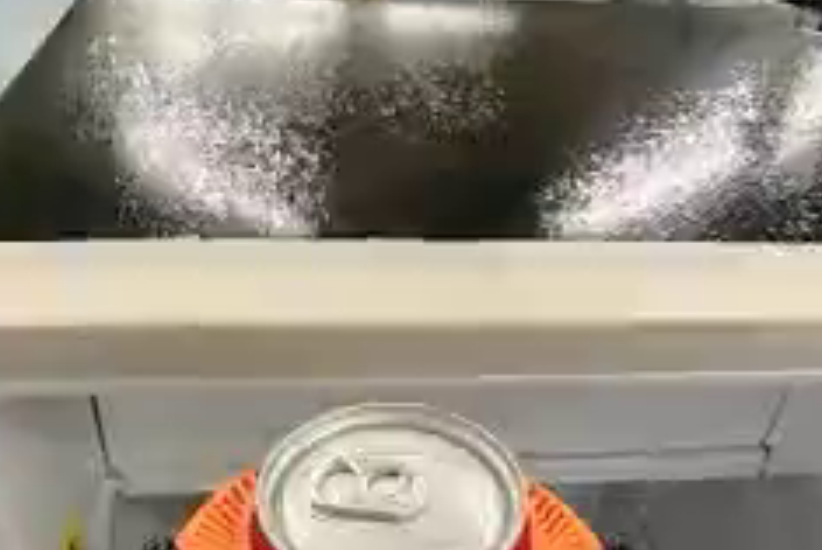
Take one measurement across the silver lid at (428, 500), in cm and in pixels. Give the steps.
Actual size ≈ 5.9 cm
Endpoints: (257, 500), (522, 500)
Size in the image = 522 - 257 = 265 px
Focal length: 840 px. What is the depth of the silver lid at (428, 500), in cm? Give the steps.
Distance = focal length · actual size / size in the image = 840 · 5.9 / 265 = 18.7 cm
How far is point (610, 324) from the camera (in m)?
0.27
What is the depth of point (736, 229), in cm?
32.1
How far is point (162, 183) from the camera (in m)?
0.33
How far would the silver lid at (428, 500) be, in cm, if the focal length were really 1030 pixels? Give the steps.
Distance = focal length · actual size / size in the image = 1030 · 5.9 / 265 = 22.9 cm
